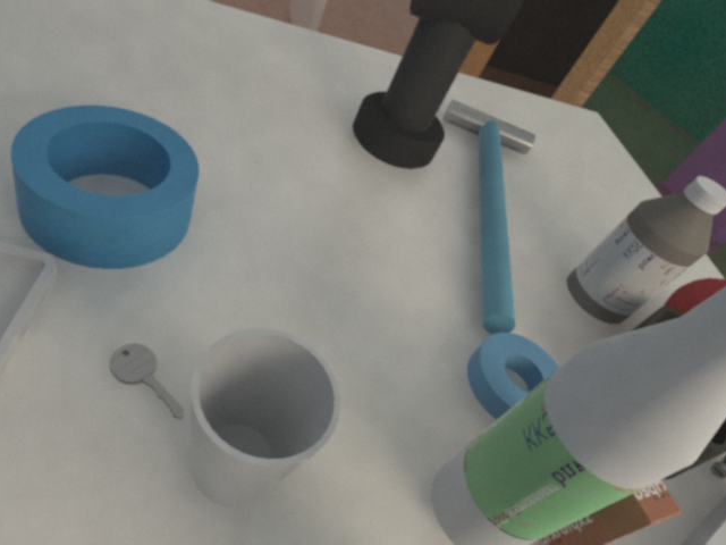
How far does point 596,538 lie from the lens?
0.297m

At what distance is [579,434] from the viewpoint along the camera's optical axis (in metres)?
0.227

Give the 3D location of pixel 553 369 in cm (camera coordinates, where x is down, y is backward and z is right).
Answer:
(7.3, -40.7, 14.2)

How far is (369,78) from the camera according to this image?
26.00 inches

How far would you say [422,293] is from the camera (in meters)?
0.438

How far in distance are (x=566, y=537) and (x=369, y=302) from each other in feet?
0.646

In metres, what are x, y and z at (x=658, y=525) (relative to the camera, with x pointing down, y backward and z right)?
(0.172, -0.373, 0.200)

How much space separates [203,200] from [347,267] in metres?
0.127

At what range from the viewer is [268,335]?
256mm

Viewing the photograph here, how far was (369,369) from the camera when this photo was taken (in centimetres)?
36.7

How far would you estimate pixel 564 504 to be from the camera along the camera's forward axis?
0.249 meters

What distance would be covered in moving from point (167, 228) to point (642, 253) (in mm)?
377

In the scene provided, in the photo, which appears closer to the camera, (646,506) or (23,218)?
(646,506)

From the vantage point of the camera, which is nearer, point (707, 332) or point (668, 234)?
point (707, 332)

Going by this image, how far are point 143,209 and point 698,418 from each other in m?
0.301

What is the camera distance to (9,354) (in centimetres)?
27.7

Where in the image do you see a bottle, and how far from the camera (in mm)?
(627, 408), 213 mm

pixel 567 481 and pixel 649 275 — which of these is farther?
pixel 649 275

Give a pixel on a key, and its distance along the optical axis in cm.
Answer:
(141, 372), 30.0 cm
